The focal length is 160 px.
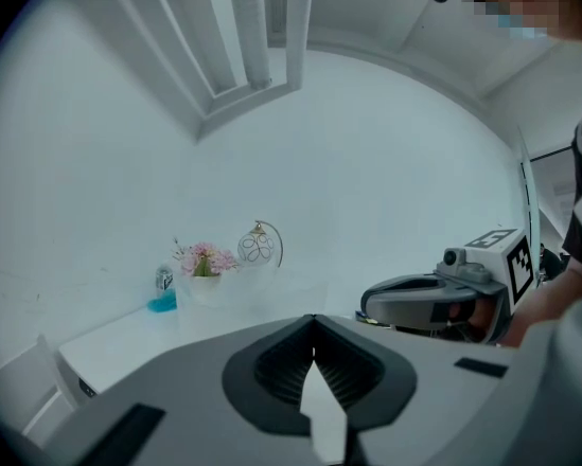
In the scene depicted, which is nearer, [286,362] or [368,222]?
[286,362]

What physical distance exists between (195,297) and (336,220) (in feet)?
2.03

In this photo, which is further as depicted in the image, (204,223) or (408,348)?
(204,223)

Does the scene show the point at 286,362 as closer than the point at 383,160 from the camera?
Yes

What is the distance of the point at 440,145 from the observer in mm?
729

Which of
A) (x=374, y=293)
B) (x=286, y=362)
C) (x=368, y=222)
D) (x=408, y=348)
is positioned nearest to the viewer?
(x=408, y=348)

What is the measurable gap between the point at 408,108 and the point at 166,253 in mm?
1670

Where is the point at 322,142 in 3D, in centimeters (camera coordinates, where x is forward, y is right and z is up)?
(75.1, 15.5, 47.0)

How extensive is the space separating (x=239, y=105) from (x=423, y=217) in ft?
4.05

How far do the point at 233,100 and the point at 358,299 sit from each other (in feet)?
4.32

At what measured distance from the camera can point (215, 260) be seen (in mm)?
331

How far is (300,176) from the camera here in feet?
2.44

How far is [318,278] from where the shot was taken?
711 millimetres

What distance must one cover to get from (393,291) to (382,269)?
691 mm

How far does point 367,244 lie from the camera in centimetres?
71.2

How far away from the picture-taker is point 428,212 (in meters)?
0.71

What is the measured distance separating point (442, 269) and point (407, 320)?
0.323 ft

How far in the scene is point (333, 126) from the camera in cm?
75.5

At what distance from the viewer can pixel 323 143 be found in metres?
0.75

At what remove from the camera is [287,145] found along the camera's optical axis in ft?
2.48

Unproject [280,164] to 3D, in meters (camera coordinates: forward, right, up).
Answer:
(0.751, -0.056, 0.333)

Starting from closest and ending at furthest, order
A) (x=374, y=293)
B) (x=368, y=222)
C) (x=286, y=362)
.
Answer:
(x=286, y=362)
(x=374, y=293)
(x=368, y=222)

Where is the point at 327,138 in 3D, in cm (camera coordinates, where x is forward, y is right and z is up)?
(75.2, 17.8, 49.8)
